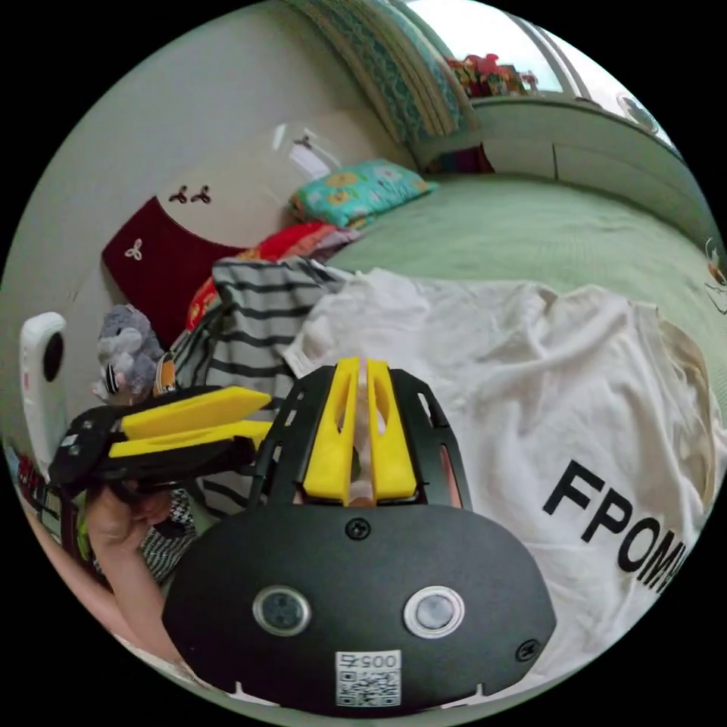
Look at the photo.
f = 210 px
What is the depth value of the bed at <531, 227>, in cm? 33 cm
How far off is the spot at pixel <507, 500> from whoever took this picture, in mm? 128 mm
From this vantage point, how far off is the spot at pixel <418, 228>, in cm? 53 cm
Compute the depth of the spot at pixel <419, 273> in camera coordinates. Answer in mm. 363 mm
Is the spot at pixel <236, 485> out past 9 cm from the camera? Yep
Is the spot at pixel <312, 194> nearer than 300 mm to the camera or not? Nope
